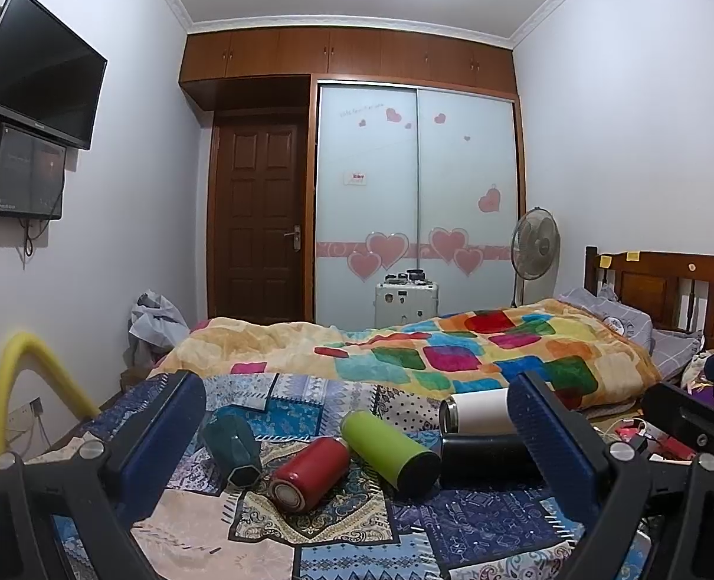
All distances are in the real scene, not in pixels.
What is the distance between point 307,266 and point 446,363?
4.983 feet

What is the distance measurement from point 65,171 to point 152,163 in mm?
910

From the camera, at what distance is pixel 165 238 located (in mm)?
2240

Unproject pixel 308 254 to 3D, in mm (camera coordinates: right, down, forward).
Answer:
(-319, -231, 2359)

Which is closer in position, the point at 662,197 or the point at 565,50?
the point at 662,197

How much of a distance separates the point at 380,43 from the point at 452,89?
0.629 m

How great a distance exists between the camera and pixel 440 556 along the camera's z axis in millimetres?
282

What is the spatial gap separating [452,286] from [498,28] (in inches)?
80.03

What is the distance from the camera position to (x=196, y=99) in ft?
8.035

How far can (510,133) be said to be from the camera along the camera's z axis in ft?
7.731

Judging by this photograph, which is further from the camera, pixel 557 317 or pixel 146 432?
pixel 557 317

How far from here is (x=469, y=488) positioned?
39.8 centimetres

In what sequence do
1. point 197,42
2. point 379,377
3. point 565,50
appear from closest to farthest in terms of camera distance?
point 379,377 → point 565,50 → point 197,42

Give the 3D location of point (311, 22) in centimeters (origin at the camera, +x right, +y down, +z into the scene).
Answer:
(-33.2, -193.5, 210.4)

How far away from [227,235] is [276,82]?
1312 mm

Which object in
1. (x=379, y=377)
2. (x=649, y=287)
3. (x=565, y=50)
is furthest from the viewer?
(x=565, y=50)

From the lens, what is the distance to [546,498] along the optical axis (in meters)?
0.350

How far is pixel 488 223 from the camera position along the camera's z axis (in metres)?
2.426

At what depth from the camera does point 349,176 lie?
7.695ft

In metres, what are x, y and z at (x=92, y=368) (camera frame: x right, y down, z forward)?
(-1.230, 0.386, 1.341)

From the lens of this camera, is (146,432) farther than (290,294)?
No

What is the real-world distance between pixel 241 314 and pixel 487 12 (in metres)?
3.090

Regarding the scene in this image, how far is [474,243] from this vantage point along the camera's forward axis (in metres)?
2.435
